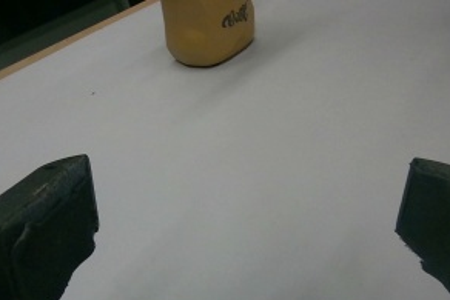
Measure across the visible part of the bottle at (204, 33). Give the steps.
Real size ≈ 7.9 cm
Endpoints: (165, 33), (253, 33)
Size in the image = 253 - 165 = 88 px
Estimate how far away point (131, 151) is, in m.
0.229
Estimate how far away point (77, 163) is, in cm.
8.8
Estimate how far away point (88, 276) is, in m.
0.162
